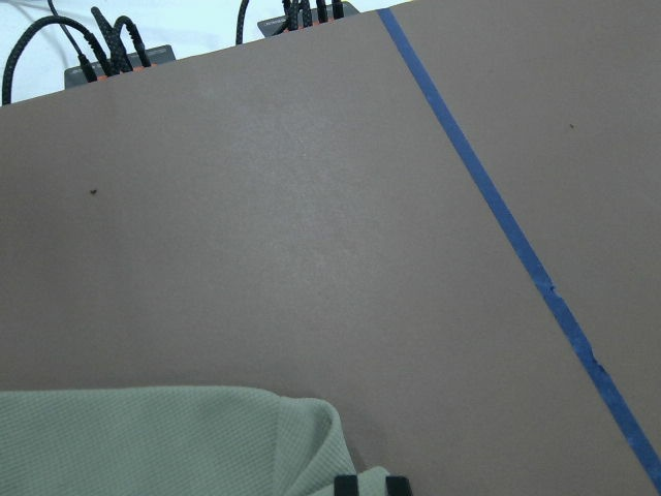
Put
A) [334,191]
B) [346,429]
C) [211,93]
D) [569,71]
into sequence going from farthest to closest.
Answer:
1. [569,71]
2. [211,93]
3. [334,191]
4. [346,429]

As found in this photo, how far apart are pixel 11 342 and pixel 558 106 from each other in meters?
0.347

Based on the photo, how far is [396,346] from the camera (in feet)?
0.801

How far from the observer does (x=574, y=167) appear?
29.6 centimetres

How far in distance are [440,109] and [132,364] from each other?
235 millimetres

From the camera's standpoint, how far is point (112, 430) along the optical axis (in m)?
0.219

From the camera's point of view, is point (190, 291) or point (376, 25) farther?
point (376, 25)

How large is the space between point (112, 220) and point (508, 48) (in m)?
0.285

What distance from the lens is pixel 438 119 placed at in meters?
0.306

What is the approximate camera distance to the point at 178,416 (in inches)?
8.69

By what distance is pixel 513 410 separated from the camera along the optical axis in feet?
0.770

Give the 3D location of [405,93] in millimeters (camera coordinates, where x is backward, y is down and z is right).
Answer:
(-313, -100, 48)

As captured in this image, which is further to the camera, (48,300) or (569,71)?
(569,71)

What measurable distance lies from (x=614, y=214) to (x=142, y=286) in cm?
27.2

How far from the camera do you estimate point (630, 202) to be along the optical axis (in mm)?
288

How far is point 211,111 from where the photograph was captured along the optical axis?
0.980 feet

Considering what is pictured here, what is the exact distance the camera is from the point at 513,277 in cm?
26.4

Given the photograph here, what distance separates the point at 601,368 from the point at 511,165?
0.126 meters

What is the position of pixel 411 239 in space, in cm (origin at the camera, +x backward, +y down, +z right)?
(-27.0, -0.4, 4.5)

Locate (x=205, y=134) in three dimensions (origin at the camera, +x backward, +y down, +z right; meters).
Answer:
(-0.291, -0.068, -0.077)

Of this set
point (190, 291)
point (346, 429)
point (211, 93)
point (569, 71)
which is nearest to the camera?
point (346, 429)

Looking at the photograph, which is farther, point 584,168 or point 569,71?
point 569,71

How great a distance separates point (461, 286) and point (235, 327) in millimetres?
122
